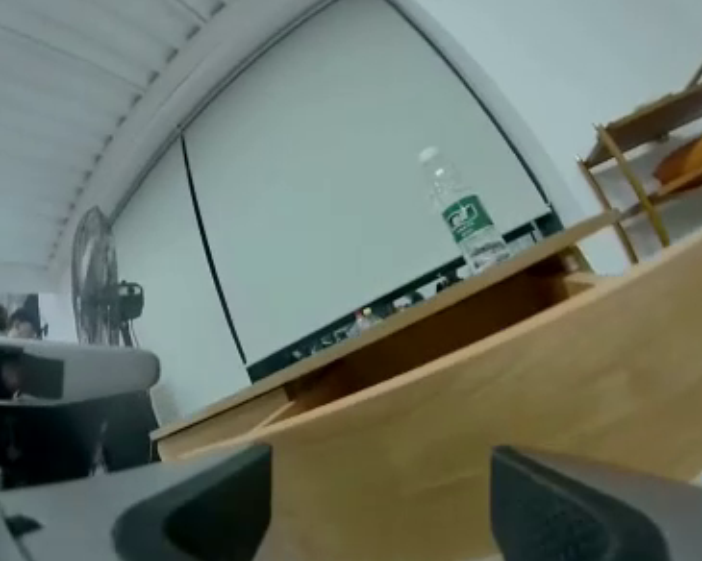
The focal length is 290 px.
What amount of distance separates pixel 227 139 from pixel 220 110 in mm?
319

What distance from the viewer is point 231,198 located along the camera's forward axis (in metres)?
1.803

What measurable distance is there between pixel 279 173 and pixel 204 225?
2.221 ft

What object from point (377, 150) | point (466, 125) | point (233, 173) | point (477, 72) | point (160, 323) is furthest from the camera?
point (160, 323)

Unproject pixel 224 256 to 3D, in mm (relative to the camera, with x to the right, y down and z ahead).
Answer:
(-808, -160, 1794)

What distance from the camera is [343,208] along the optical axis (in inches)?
57.68

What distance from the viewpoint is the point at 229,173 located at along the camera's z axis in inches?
72.07

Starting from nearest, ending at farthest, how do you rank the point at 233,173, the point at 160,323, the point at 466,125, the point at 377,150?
the point at 466,125 → the point at 377,150 → the point at 233,173 → the point at 160,323

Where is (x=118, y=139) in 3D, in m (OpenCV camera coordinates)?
(-2.091, -1.301, 2.151)

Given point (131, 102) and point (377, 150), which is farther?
point (131, 102)

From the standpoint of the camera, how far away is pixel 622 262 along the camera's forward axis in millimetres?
777

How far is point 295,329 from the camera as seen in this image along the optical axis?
1536 millimetres

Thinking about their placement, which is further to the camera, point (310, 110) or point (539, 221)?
point (310, 110)

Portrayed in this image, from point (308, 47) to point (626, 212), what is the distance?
199.7cm

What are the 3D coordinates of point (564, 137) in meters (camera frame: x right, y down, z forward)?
(0.776, -0.550, 0.875)

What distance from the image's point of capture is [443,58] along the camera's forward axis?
130.1cm

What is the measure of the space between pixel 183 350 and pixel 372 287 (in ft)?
4.990

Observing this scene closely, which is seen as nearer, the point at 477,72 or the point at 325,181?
the point at 477,72

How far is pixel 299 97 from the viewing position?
1.648 m

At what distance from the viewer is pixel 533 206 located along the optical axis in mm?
1101

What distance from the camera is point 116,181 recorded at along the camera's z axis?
7.544ft

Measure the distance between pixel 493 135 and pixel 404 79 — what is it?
572 millimetres

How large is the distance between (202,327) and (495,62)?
7.176ft
